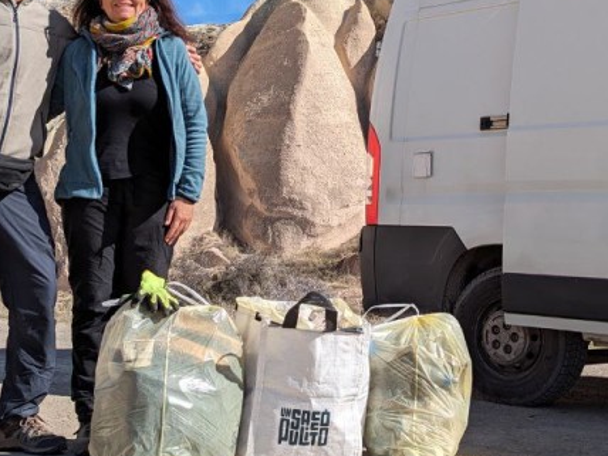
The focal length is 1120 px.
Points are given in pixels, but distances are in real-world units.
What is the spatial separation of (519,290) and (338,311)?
1.91m

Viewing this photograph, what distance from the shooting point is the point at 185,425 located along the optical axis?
4.02m

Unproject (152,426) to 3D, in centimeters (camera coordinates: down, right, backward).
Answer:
(70, -53, -399)

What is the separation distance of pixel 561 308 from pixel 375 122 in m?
1.83

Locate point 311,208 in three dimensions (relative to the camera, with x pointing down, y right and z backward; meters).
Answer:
(-0.31, 0.12, -17.21)

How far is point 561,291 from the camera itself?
577 centimetres

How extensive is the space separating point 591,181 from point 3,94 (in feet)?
9.46

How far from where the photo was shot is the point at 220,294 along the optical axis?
46.9 feet

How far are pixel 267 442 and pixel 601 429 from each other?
220 centimetres

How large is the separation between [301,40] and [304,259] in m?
3.86

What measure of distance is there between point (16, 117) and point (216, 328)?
1304mm

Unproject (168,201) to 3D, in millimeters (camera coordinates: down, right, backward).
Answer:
(-115, -571, -4748)

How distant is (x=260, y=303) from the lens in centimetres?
444

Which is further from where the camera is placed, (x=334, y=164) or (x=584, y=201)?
(x=334, y=164)

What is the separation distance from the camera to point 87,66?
4.68m

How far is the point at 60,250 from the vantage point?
49.0 ft

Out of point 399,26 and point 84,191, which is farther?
point 399,26

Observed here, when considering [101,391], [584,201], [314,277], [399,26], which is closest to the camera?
[101,391]

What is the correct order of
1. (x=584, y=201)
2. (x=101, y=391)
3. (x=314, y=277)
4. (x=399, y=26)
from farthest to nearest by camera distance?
(x=314, y=277)
(x=399, y=26)
(x=584, y=201)
(x=101, y=391)

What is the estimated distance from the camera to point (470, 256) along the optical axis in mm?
6423

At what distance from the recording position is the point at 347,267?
53.7 feet

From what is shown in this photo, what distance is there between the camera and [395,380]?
14.5 ft

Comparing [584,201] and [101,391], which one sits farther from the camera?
[584,201]
